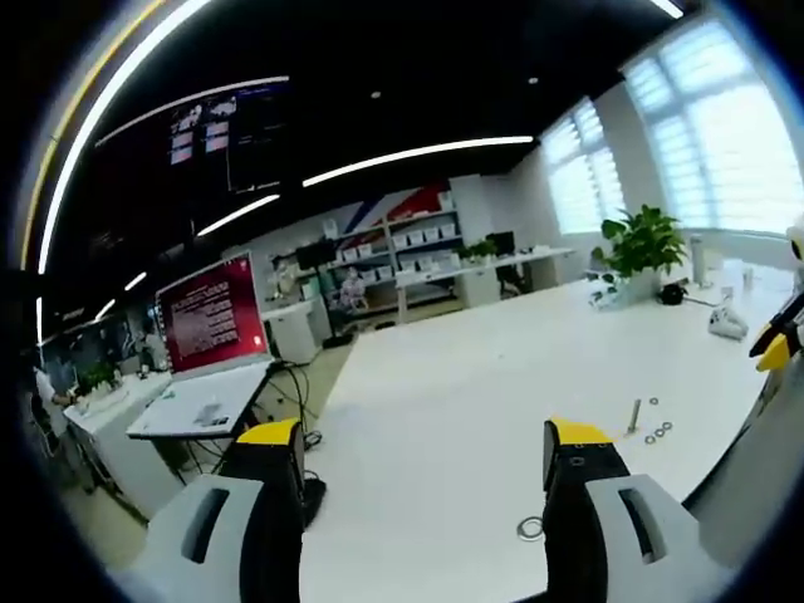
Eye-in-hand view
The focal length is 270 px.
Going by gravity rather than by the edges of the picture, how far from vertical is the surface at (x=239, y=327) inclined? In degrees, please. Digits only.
14
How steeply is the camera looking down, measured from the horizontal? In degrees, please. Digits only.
9
